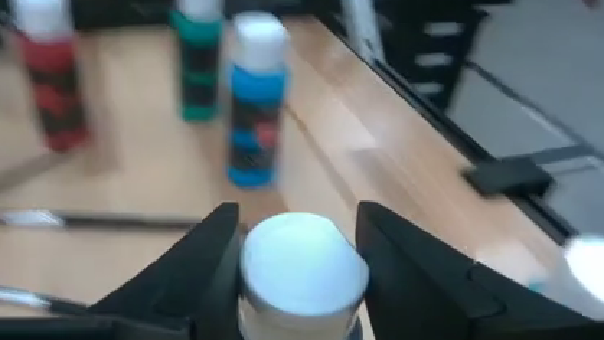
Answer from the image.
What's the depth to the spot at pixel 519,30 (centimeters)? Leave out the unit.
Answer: 269.6
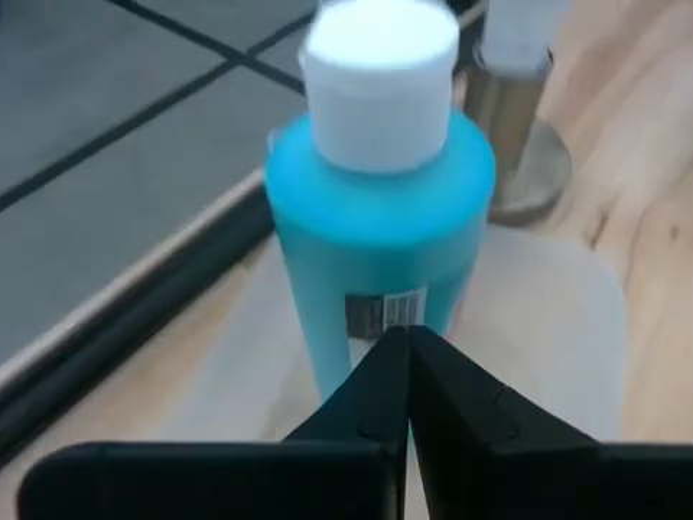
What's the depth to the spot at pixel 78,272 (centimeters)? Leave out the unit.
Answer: 135.9
